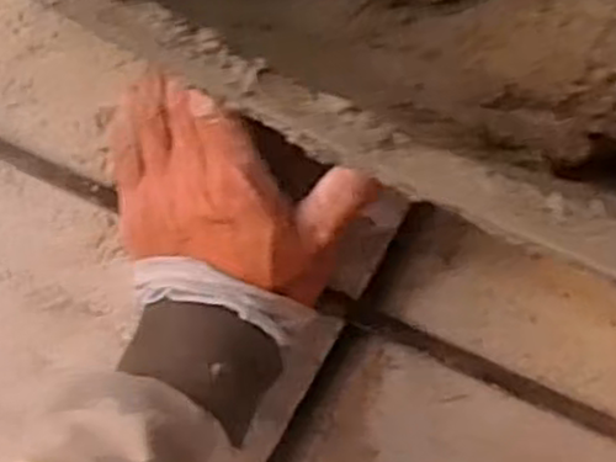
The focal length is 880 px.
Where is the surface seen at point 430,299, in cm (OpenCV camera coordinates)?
(6.0, 3.6, 50.1)

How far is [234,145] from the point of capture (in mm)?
415

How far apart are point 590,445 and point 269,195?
0.22 metres

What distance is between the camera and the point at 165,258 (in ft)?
1.43

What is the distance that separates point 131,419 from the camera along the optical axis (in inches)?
14.56

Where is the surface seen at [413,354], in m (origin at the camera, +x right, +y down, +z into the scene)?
(0.052, 0.065, 0.502)

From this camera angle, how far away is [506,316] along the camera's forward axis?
50.4cm

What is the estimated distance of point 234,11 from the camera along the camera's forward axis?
0.46 meters

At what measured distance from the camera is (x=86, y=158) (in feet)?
1.56

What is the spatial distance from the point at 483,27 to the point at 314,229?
5.20 inches

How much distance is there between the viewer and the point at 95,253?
18.98 inches

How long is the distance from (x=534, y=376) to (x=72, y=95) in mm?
286

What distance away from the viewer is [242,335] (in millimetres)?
421

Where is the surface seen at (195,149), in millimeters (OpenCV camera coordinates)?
(-56, -40, 430)

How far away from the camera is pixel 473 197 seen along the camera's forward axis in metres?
0.36
